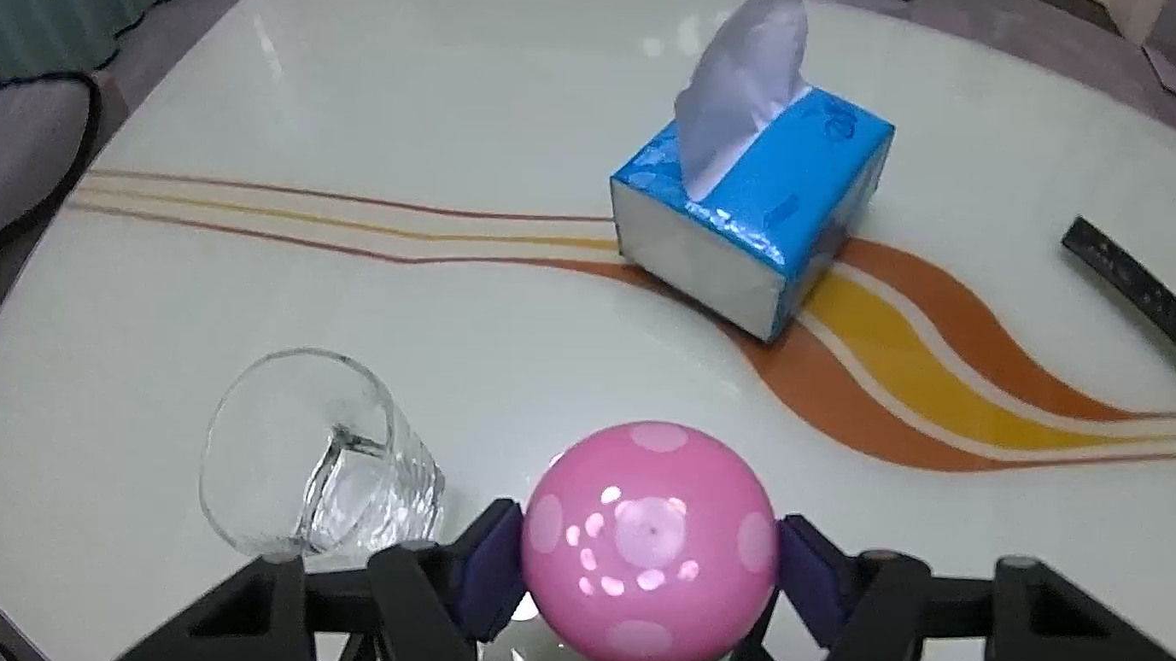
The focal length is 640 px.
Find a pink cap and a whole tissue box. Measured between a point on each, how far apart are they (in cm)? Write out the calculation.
Pink cap: pixel (652, 532), depth ≈ 12.3 cm
Whole tissue box: pixel (737, 205), depth ≈ 27.5 cm
Offset in the image plane ≈ 11.5 cm
Depth offset = 27.5 − 12.3 = 15.2 cm
Total distance = √(offset in the image plane² + depth offset²) = √(11.5² + 15.2²) = 19.1 cm
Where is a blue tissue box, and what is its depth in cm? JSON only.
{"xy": [746, 251], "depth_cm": 27.1}
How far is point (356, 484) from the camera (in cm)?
28.7
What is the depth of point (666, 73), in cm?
44.5
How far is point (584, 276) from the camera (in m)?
0.349
